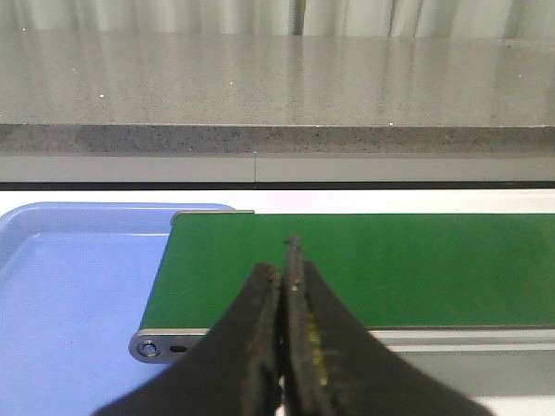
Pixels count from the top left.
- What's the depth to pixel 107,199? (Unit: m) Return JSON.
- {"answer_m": 0.591}
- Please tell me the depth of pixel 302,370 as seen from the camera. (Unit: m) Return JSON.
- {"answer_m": 0.078}
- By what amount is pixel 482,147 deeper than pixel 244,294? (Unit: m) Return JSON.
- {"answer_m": 0.486}
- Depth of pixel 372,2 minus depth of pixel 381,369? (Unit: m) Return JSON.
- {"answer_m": 0.952}
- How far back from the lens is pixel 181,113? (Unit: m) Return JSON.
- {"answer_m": 0.606}
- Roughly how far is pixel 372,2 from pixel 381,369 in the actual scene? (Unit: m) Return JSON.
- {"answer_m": 1.090}
